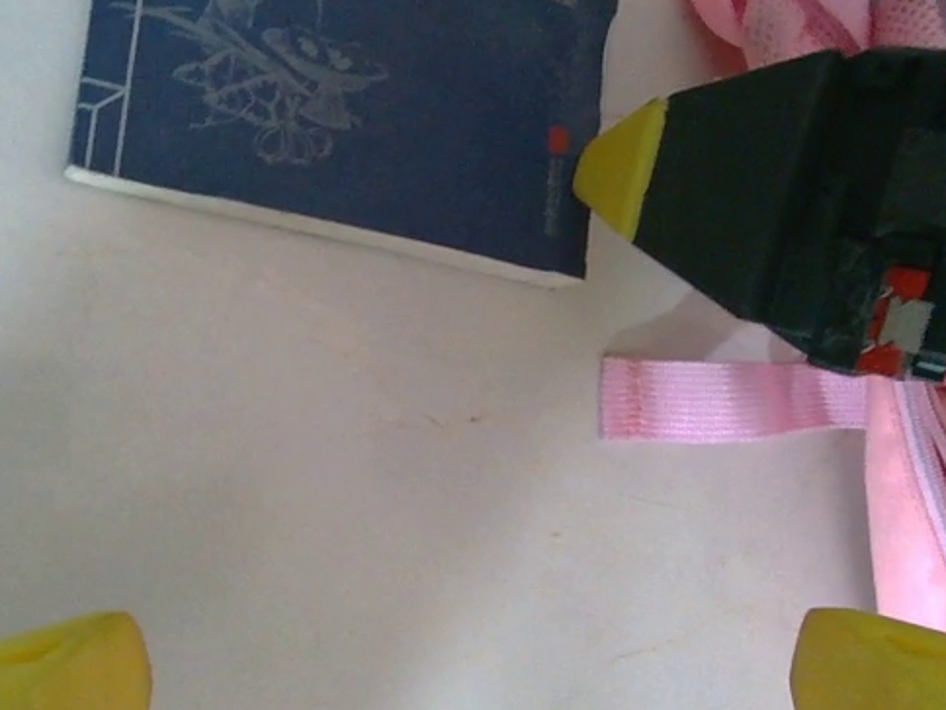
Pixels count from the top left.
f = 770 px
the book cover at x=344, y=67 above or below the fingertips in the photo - above
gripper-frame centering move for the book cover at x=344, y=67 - left 3.1 centimeters, up 5.3 centimeters
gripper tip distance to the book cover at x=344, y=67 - 14.7 centimeters
